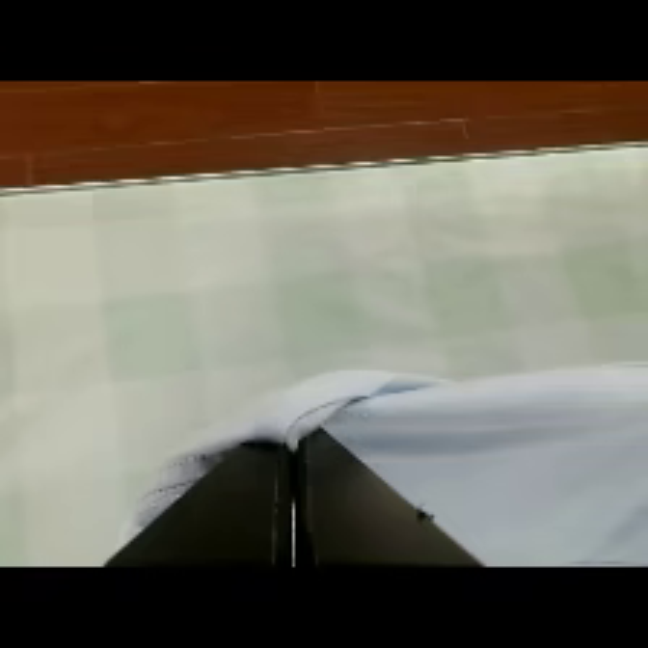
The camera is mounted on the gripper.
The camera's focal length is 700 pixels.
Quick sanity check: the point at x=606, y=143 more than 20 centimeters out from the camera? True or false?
True

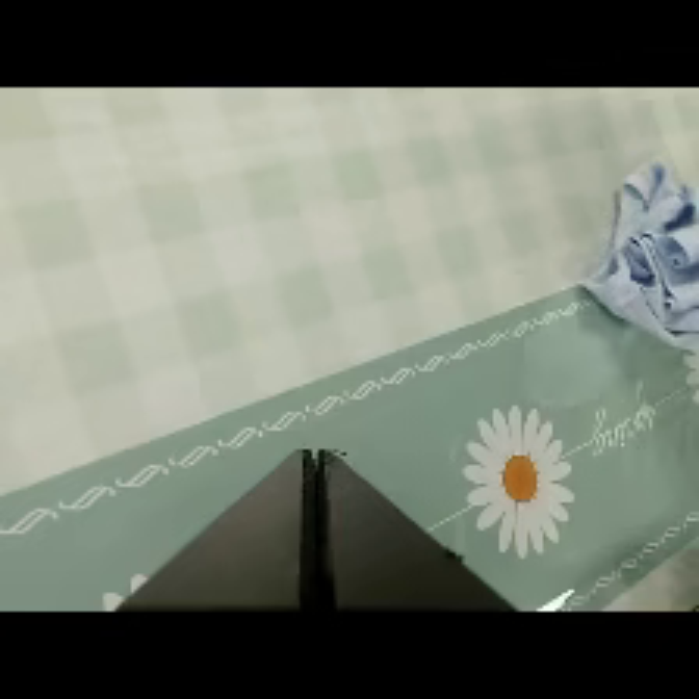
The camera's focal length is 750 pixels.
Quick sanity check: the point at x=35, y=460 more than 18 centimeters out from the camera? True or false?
True

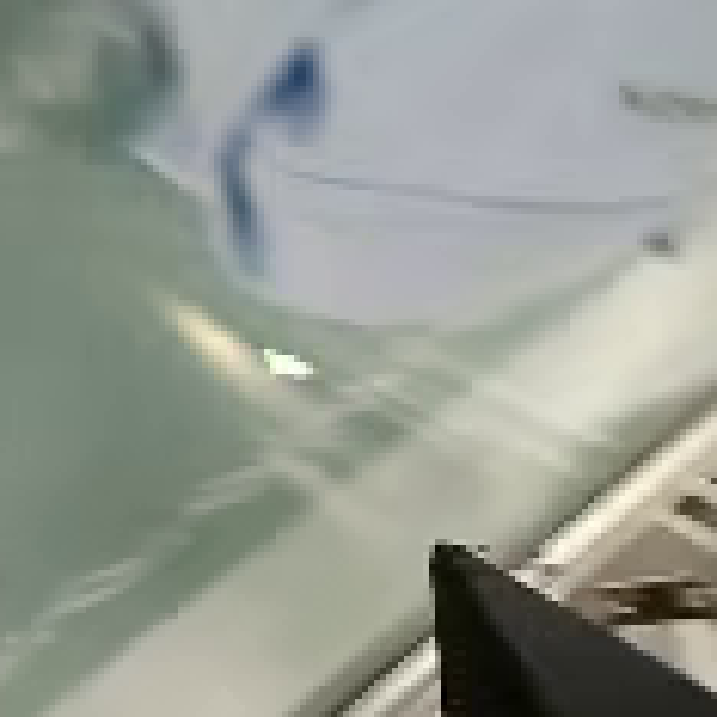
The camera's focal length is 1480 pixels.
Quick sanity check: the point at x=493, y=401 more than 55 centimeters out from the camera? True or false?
False

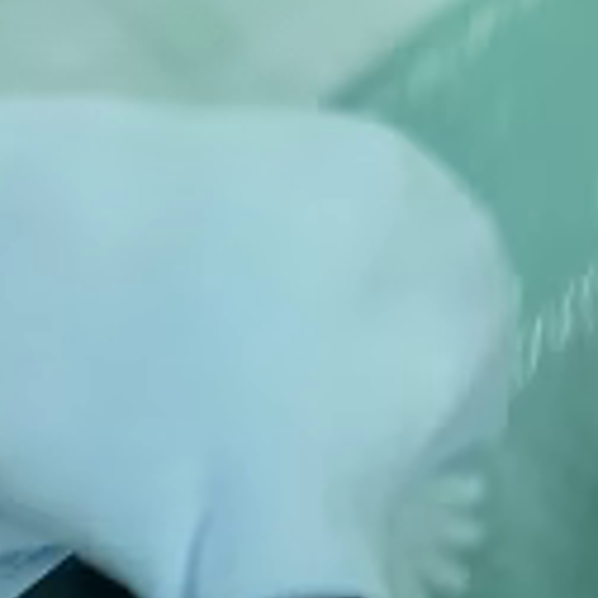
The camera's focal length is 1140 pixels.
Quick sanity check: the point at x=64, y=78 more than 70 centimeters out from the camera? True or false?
False

